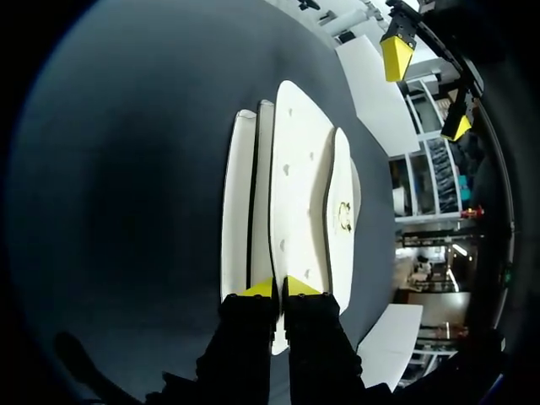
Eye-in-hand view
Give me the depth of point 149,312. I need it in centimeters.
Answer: 8.8cm
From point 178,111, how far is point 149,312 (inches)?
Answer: 6.3in
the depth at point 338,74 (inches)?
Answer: 14.9in
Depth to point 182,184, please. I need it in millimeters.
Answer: 119mm
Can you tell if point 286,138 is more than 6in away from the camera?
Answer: no
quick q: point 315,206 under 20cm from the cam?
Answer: yes
